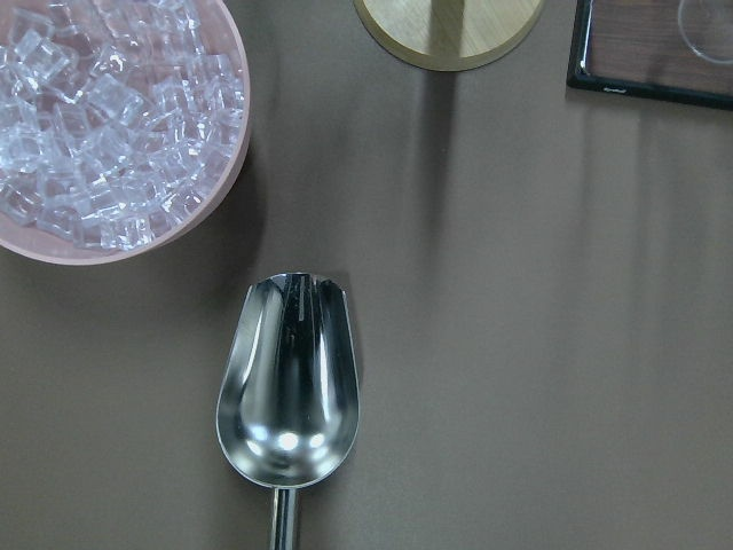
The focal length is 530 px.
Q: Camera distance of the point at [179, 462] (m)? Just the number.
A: 0.40
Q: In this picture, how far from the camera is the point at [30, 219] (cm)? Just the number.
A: 34
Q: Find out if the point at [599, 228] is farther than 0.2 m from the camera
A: Yes.
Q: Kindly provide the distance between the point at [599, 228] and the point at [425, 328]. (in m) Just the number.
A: 0.15
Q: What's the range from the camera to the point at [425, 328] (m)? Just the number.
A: 0.40
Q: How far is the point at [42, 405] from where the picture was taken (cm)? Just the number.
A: 40
